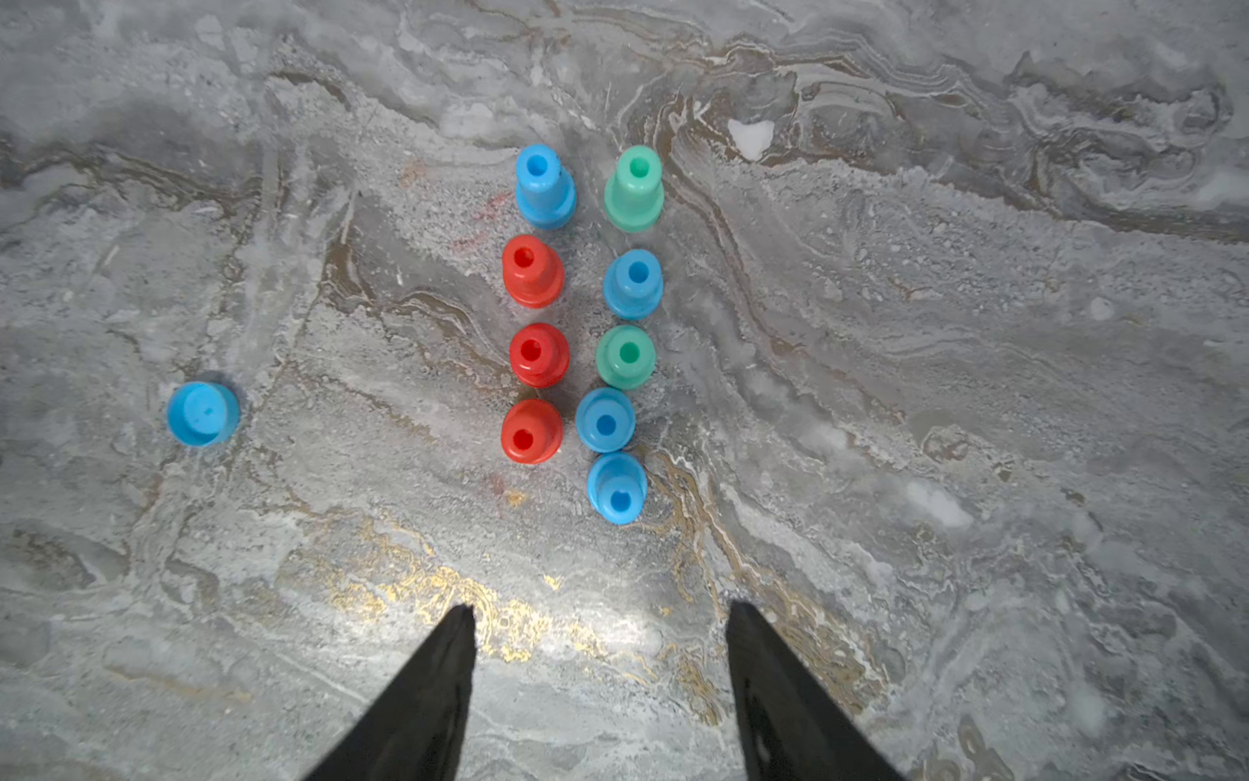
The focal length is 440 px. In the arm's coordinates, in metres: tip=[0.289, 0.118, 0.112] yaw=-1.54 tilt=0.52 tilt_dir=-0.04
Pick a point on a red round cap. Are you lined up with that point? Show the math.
Red round cap: at (531, 424)
Going straight down, the gripper lands at: (599, 514)
Gap right in the picture ≈ -0.027 m
Gap up in the picture ≈ 0.039 m
Picture right, in the arm's axes = (cos(yaw), sin(yaw)) = (cos(-1.54), sin(-1.54)) = (0.031, -1.000)
Picture up, in the arm's axes = (-sin(yaw), cos(yaw)) = (1.000, 0.031)
Move = gap right · picture right + gap up · picture up = -0.027 · (0.031, -1.000) + 0.039 · (1.000, 0.031) = (0.038, 0.028) m
Target = tip + move = (0.289, 0.118) + (0.038, 0.028) = (0.327, 0.146) m
Length of the move = √(0.038² + 0.028²) = 0.047 m
Lined up (within 0.02 m)? 0.047 ≥ 0.02, so no
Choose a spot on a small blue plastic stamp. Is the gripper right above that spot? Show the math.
Small blue plastic stamp: at (635, 278)
Going straight down, the gripper lands at: (599, 514)
Gap right in the picture ≈ 0.013 m
Gap up in the picture ≈ 0.093 m
Picture right, in the arm's axes = (cos(yaw), sin(yaw)) = (cos(-1.54), sin(-1.54)) = (0.031, -1.000)
Picture up, in the arm's axes = (-sin(yaw), cos(yaw)) = (1.000, 0.031)
Move = gap right · picture right + gap up · picture up = 0.013 · (0.031, -1.000) + 0.093 · (1.000, 0.031) = (0.093, -0.010) m
Target = tip + move = (0.289, 0.118) + (0.093, -0.010) = (0.382, 0.108) m
Length of the move = √(0.093² + (-0.010)²) = 0.094 m
Lined up (within 0.02 m)? 0.094 ≥ 0.02, so no
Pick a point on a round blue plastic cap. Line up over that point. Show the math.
Round blue plastic cap: at (201, 416)
Going straight down, the gripper lands at: (599, 514)
Gap right in the picture ≈ -0.175 m
Gap up in the picture ≈ 0.040 m
Picture right, in the arm's axes = (cos(yaw), sin(yaw)) = (cos(-1.54), sin(-1.54)) = (0.031, -1.000)
Picture up, in the arm's axes = (-sin(yaw), cos(yaw)) = (1.000, 0.031)
Move = gap right · picture right + gap up · picture up = -0.175 · (0.031, -1.000) + 0.040 · (1.000, 0.031) = (0.035, 0.176) m
Target = tip + move = (0.289, 0.118) + (0.035, 0.176) = (0.324, 0.294) m
Length of the move = √(0.035² + 0.176²) = 0.179 m
Lined up to begin with (within 0.02 m)? 0.179 ≥ 0.02, so no
